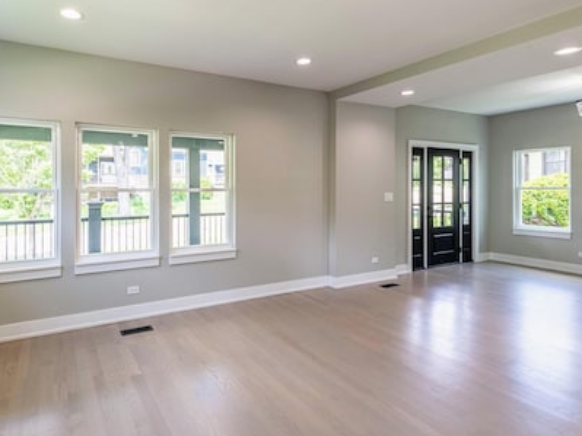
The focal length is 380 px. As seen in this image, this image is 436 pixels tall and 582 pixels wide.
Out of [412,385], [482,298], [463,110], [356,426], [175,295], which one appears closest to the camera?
[356,426]

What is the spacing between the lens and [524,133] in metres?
7.47

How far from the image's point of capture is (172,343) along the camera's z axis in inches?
134

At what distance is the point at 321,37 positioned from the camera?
11.3 ft

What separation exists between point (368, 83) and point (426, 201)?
2.90 meters

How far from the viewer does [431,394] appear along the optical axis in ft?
9.14

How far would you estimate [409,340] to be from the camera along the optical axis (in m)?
3.73

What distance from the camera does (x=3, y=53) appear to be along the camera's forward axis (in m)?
3.12

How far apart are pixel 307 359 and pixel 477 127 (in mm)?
6362

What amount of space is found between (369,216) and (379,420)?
3752 mm

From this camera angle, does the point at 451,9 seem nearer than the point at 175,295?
Yes

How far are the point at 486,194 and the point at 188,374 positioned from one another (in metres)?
7.14

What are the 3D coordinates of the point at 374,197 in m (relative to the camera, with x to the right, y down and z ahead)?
(1.22, -0.32, 5.95)

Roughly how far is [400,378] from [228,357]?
4.42 feet

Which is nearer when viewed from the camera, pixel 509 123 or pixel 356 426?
pixel 356 426

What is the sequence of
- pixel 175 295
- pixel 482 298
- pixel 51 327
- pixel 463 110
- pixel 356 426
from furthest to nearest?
pixel 463 110 > pixel 482 298 > pixel 175 295 > pixel 51 327 > pixel 356 426

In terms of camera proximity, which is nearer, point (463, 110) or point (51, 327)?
point (51, 327)

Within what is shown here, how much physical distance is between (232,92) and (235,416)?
3.59 meters

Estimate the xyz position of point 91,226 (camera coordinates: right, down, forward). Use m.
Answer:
(-2.14, 0.09, 3.77)

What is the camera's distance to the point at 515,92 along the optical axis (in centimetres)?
594

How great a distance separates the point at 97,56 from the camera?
360 cm

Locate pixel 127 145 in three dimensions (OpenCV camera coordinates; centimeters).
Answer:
(-183, -81, 395)

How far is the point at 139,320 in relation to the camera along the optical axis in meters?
3.94
